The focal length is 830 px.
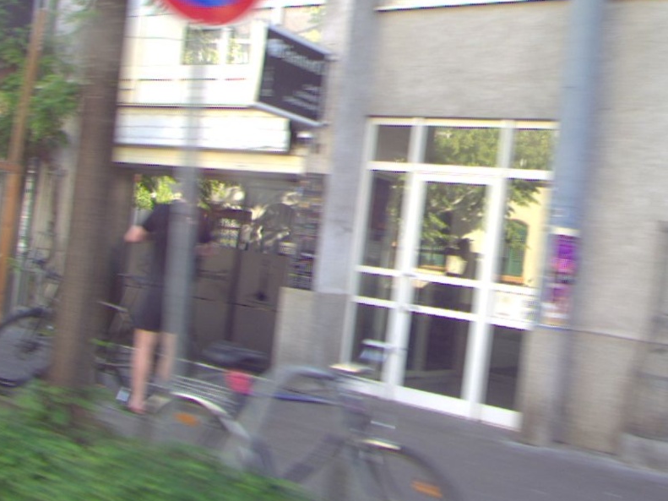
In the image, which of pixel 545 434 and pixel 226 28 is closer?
pixel 226 28

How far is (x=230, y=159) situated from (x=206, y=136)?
56 cm

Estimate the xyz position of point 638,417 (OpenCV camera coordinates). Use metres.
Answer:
(2.69, 1.42, 7.02)

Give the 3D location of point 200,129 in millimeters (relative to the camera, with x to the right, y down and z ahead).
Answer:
(-1546, -1377, 10324)

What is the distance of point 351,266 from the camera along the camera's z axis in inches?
364

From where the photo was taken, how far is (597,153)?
752cm

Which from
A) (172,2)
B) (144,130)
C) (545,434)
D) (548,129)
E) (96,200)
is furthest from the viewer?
(144,130)

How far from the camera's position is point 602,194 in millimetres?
7459

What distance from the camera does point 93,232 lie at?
4766mm

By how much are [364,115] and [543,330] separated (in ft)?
10.6

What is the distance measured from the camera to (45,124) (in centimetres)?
997

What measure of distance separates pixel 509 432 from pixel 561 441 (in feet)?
1.64

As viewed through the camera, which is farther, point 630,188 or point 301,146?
point 301,146

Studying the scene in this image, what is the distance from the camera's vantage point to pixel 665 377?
6911mm

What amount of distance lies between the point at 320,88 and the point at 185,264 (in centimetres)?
257

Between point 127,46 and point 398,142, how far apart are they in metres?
5.46

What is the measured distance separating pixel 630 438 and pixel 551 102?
312cm

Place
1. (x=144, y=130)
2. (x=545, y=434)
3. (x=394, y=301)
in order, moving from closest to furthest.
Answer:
(x=545, y=434) → (x=394, y=301) → (x=144, y=130)

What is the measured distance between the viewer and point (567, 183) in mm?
7231

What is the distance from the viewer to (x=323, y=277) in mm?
8906

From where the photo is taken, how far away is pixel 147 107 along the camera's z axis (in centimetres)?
1082

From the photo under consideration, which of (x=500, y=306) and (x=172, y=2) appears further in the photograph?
(x=500, y=306)

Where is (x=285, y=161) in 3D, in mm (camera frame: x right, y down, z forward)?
(-513, -946, 9476)
